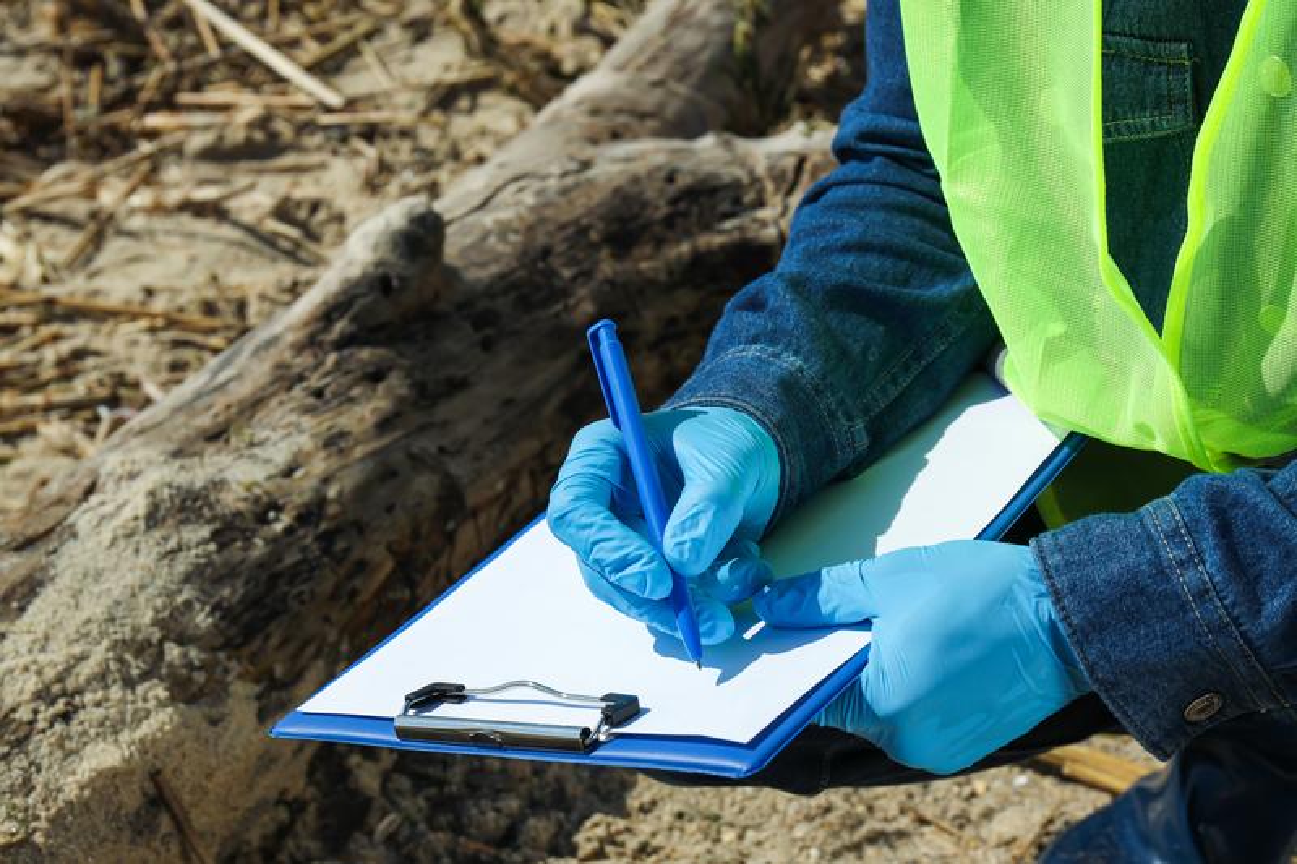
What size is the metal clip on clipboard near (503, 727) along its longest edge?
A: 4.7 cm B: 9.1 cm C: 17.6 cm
B

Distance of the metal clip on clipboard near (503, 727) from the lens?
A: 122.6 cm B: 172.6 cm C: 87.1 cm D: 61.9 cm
C

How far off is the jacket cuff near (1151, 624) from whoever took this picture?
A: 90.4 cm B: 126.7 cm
A

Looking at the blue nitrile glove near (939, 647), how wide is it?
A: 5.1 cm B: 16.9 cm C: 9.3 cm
C

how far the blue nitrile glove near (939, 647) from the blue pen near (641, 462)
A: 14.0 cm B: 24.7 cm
A

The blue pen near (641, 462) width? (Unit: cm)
0.8 cm.

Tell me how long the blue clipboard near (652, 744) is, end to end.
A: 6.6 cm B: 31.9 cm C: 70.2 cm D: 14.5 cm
B

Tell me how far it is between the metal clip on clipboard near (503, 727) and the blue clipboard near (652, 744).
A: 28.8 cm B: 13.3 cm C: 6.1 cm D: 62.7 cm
C

